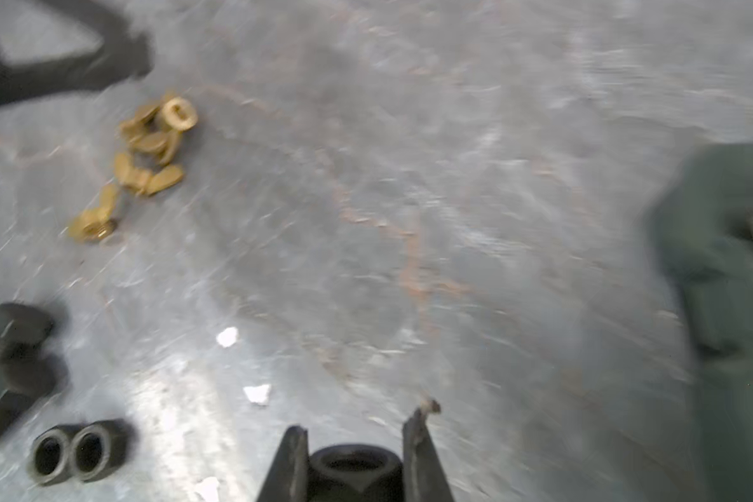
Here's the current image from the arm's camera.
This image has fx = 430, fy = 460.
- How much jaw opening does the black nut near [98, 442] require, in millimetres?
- 25 mm
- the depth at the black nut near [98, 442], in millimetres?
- 203 mm
